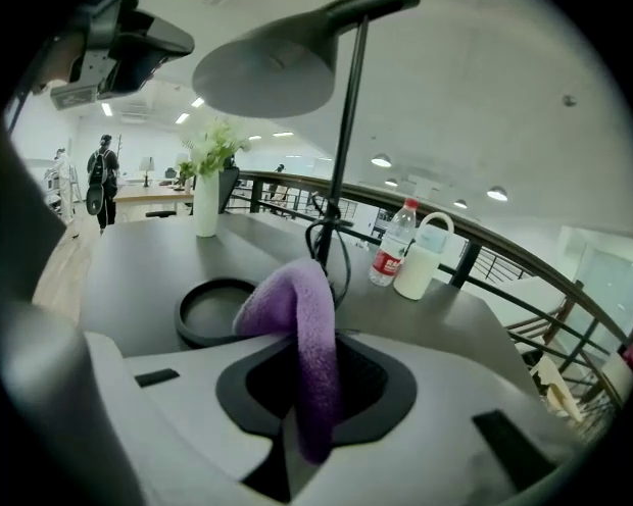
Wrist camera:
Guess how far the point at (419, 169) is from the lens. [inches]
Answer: Roughly 183.5 inches.
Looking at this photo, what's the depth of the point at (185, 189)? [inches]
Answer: Depth: 45.6 inches.
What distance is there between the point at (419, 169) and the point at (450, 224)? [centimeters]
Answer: It comes to 636.4 centimeters.
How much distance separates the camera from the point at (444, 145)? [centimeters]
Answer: The point at (444, 145) sits about 287.0 centimeters away.
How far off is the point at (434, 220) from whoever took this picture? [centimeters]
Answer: Depth: 56.4 centimeters.
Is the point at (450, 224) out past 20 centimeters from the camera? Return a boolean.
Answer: True
